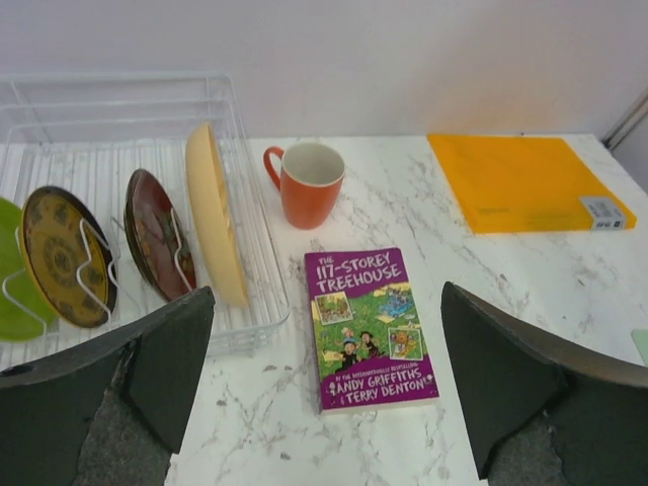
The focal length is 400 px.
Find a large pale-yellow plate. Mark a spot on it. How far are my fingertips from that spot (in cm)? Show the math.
Where the fingertips would meet: at (325, 293), depth ≈ 14.9 cm
Large pale-yellow plate: at (216, 219), depth ≈ 33.5 cm
Forward = object depth - fingertip depth = 33.5 - 14.9 = 18.6 cm
Right of the fingertips ≈ -9.4 cm
Down from the fingertips ≈ -4.0 cm
Straight-line distance = sqrt(forward^2 + right^2 + down^2) = sqrt(18.6^2 + (-9.4)^2 + (-4.0)^2) = 21.2 cm
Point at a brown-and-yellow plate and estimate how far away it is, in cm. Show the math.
Position in the image: (64, 254)
Edges: (42, 186), (92, 327)
Span in pixels = sqrt((92 - 42)^2 + (327 - 186)^2) = 150 px
Real span ≈ 14.7 cm
Distance from the camera = focal length * real span / span in pixels = 400 * 14.7 / 150 = 39.2 cm
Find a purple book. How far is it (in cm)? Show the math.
Position in the image: (370, 327)
Edges: (363, 250), (380, 405)
Span in pixels = sqrt((380 - 363)^2 + (405 - 250)^2) = 156 px
Real span ≈ 19.5 cm
Distance from the camera = focal length * real span / span in pixels = 400 * 19.5 / 156 = 50.0 cm
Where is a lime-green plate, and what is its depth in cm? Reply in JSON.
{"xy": [15, 282], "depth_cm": 36.9}
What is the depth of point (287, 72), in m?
0.583
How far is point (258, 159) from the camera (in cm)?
63.9
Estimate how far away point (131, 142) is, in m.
0.612
